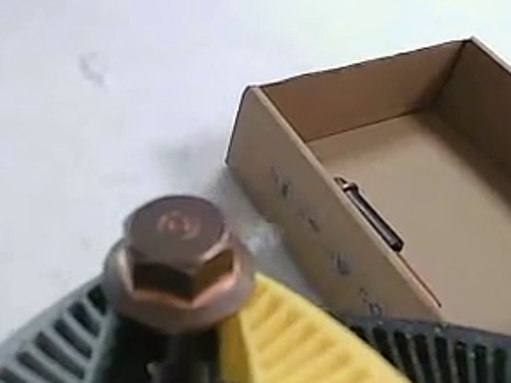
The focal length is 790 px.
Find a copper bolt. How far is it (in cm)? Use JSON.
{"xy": [178, 276], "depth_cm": 10.9}
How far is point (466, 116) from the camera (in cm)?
51.5
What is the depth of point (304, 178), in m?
0.392
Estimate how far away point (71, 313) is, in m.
0.111
